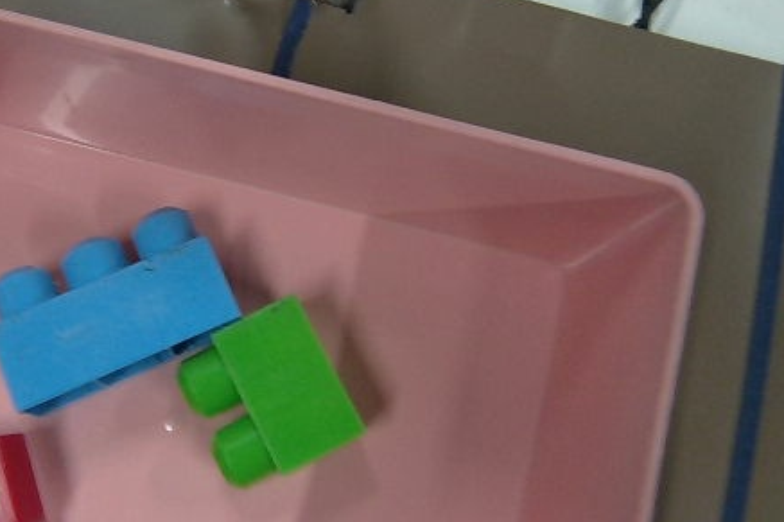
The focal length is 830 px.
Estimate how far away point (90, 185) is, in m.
0.377
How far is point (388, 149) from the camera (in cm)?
30.5
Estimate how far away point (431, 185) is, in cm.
32.7
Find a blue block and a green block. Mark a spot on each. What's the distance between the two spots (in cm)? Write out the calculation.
Blue block: at (124, 318), depth ≈ 33.1 cm
Green block: at (268, 365), depth ≈ 33.0 cm
Gap across the image ≈ 6.0 cm
Depth gap = 33.1 − 33.0 = 0.1 cm
Distance = √(gap across the image² + depth gap²) = √(6.0² + 0.1²) = 6.0 cm
